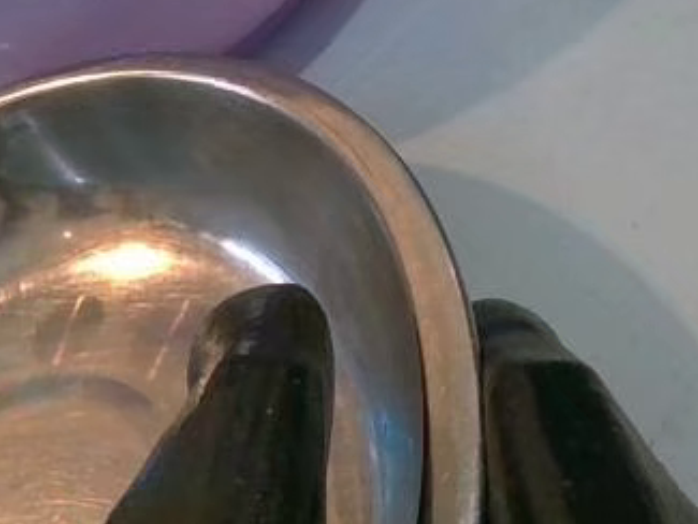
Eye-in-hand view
**Question:** Need depth of the spot at pixel <194, 488> from the camera. Use meters. No need to be exact.
**Answer:** 0.07

**Question:** Give me the depth of the spot at pixel <510, 74>. Use meters. No need to be exact.
**Answer:** 0.17

**Question:** How far does the spot at pixel <44, 368> lie from the point of view of this shot? Use meters. No need to be exact.
**Answer:** 0.16

**Question:** Does the gap between the lens and the spot at pixel <112, 190> exceed 0.07 m?
**Answer:** yes

**Question:** Roughly how far is the spot at pixel <44, 368> from the spot at pixel <510, 74> in the actual scene? Use meters. No need to be exact.
**Answer:** 0.10

**Question:** Of the spot at pixel <561, 226> and the spot at pixel <93, 346>, which sits deeper in the scene?
**Answer:** spot at pixel <93, 346>

**Question:** Depth reading at the spot at pixel <488, 209>? Use meters. No need to be exact.
**Answer:** 0.15

**Question:** What is the direct line distance between the spot at pixel <561, 226> and the spot at pixel <194, 488>? Use meters. No need to be exact.
**Answer:** 0.09

